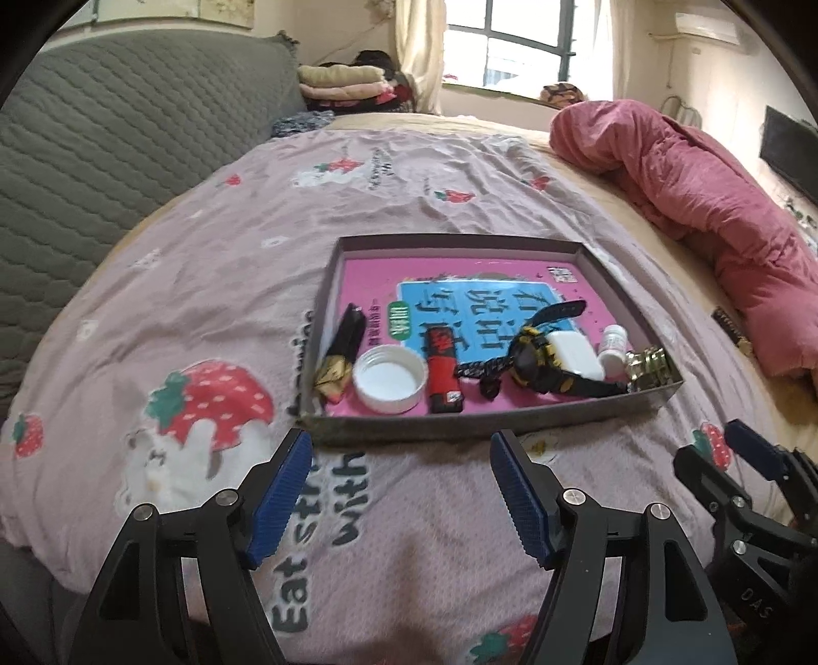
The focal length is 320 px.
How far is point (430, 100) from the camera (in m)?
1.89
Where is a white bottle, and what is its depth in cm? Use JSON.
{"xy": [612, 349], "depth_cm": 22.2}
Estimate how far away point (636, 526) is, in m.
0.06
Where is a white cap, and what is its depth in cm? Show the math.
Position in the image: (390, 375)
Edges: (353, 379), (427, 379)
Size in the image = 427 - 353 = 74 px
Real size ≈ 5.1 cm
Depth = focal length · real size / size in the image = 320 · 5.1 / 74 = 22.1 cm
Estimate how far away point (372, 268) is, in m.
0.34
